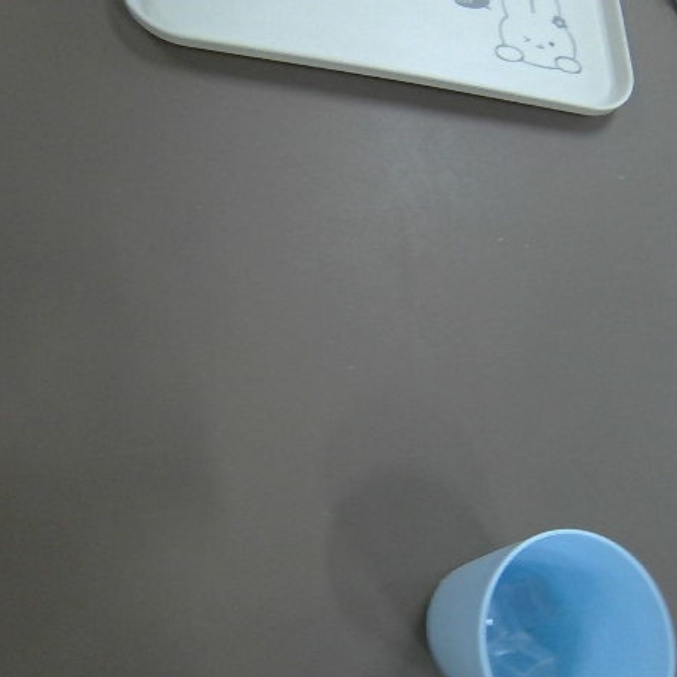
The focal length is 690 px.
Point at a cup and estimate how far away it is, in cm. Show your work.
Location: (555, 620)
Endpoints: (426, 618), (670, 618)
Span in pixels = 670 - 426 = 244 px
Real span ≈ 9.9 cm
Distance = focal length · real span / span in pixels = 690 · 9.9 / 244 = 28.0 cm
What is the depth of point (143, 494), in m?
0.295
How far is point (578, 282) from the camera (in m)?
0.390
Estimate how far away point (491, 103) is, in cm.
41.2
